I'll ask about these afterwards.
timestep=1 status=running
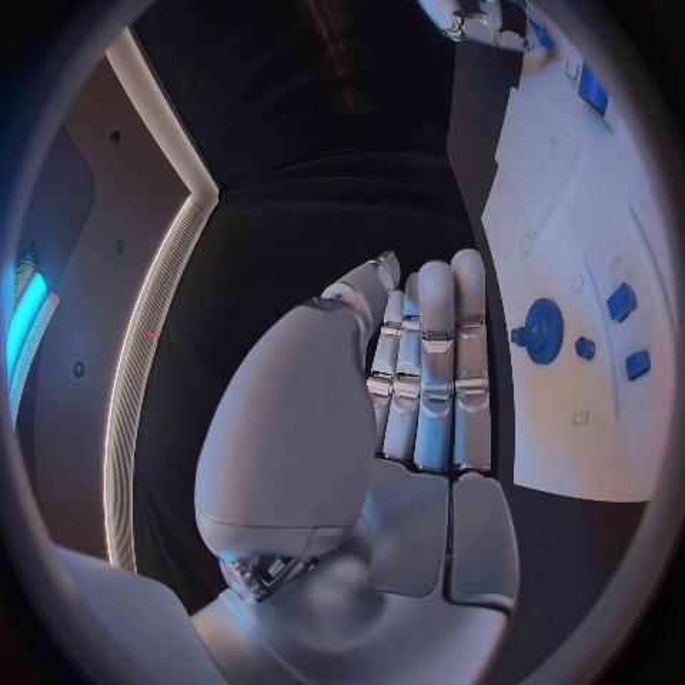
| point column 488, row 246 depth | 295mm. |
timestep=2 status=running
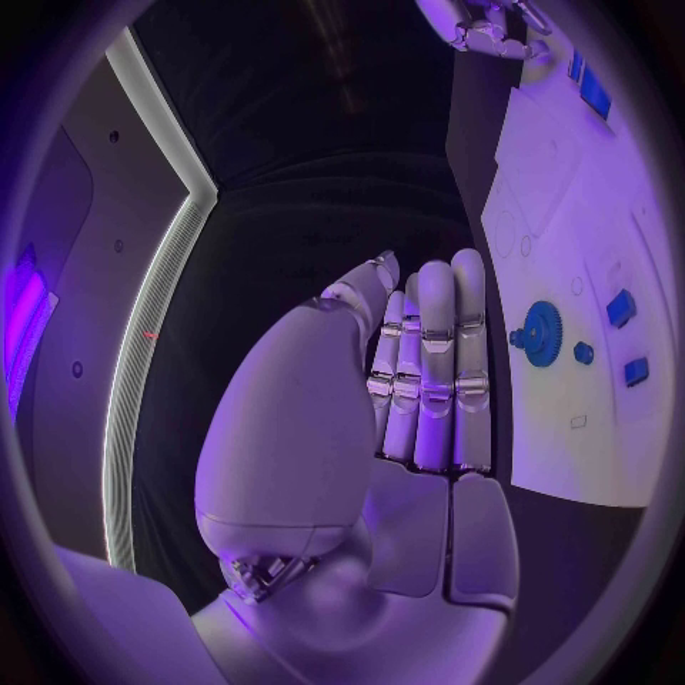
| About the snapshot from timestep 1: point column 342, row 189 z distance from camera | 946mm. |
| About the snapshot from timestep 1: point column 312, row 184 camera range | 1040mm. |
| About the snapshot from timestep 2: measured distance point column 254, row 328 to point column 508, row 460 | 952mm. |
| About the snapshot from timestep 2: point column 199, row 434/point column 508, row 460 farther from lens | Point column 199, row 434. |
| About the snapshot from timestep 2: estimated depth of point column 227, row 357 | 863mm. |
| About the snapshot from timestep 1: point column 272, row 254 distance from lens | 956mm. |
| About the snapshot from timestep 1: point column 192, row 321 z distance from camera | 1057mm. |
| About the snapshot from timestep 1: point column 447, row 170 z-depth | 785mm. |
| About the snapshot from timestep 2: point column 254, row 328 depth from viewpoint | 852mm. |
